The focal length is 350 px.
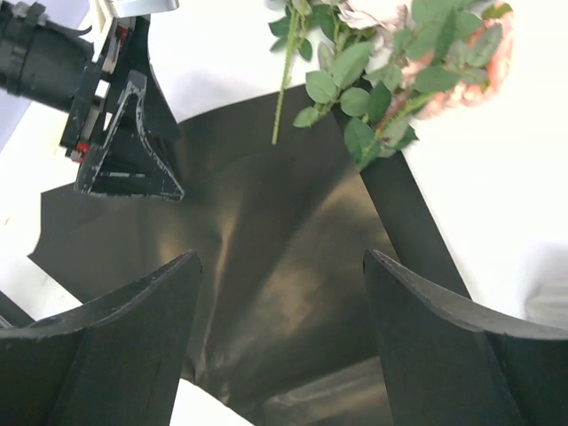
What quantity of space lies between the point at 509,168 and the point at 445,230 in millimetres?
90

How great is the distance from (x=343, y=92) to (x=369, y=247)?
0.581 ft

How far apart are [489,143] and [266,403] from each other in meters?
0.357

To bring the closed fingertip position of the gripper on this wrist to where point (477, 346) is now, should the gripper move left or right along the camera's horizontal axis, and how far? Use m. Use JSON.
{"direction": "right", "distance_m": 0.037}

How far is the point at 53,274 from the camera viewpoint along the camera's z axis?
0.462m

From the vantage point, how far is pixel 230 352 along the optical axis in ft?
1.232

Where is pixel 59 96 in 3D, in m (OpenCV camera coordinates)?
(-0.161, -0.086, 0.243)

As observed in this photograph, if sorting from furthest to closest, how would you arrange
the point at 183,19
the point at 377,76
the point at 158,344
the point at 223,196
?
the point at 183,19 → the point at 223,196 → the point at 377,76 → the point at 158,344

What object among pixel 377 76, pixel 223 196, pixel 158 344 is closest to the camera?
pixel 158 344

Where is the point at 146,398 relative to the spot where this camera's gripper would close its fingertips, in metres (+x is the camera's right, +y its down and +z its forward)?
(-0.036, 0.031, -0.057)

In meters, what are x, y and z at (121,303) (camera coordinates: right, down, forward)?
(-0.042, 0.022, 0.088)

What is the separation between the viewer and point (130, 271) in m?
0.433

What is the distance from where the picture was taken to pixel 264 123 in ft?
1.400

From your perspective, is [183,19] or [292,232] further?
[183,19]

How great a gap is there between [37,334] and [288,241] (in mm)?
327

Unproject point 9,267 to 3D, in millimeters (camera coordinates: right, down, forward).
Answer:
(-391, 71, 486)

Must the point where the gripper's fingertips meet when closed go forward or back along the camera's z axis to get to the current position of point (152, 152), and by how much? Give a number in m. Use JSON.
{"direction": "forward", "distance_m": 0.115}

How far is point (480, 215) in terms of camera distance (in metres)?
0.347

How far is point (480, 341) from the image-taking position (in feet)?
0.203

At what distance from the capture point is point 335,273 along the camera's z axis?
36.7 cm

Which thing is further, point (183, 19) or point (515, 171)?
point (183, 19)

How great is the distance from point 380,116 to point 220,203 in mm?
207

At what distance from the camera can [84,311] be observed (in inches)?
3.23

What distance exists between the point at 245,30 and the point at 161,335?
0.466 m

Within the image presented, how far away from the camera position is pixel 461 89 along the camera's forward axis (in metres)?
0.347

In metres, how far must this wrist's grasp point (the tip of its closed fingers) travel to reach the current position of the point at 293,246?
0.233

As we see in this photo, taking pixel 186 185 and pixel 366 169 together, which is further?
pixel 186 185
